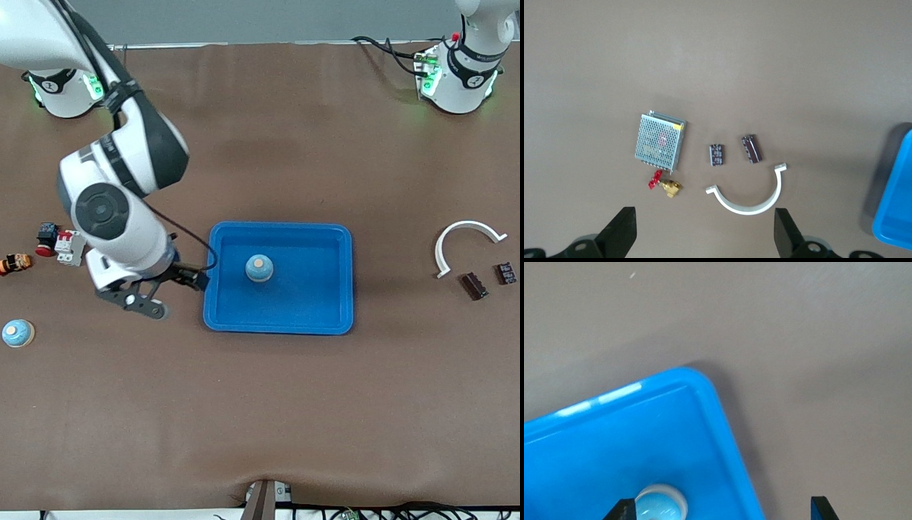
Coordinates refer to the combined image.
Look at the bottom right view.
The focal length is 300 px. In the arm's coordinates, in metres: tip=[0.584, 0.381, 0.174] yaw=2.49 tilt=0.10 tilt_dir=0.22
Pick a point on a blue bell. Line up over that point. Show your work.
Blue bell: pixel (659, 515)
Going straight down, the gripper lands at: (741, 418)
Offset right in the picture ≈ -0.089 m
Offset up in the picture ≈ -0.102 m
Picture right, in the arm's axes = (cos(yaw), sin(yaw)) = (cos(2.49), sin(2.49)) = (-0.795, 0.606)
Picture up, in the arm's axes = (-sin(yaw), cos(yaw)) = (-0.606, -0.795)
Move = offset right * picture right + offset up * picture up = -0.089 * (-0.795, 0.606) + (-0.102) * (-0.606, -0.795) = (0.133, 0.027) m
Target = tip + move = (0.584, 0.381) + (0.133, 0.027) = (0.717, 0.408) m
Length of the move = sqrt(0.133^2 + 0.027^2) = 0.136 m
Lined up before moving (within 0.02 m)? 0.136 >= 0.02, so no
